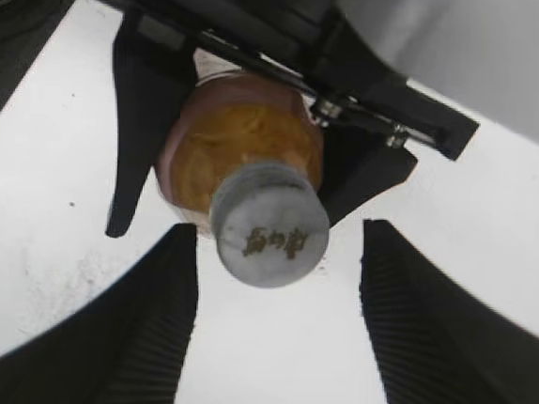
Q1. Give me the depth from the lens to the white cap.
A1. approx. 0.112m

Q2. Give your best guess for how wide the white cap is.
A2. approx. 0.028m

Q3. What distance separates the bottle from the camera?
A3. approx. 0.110m

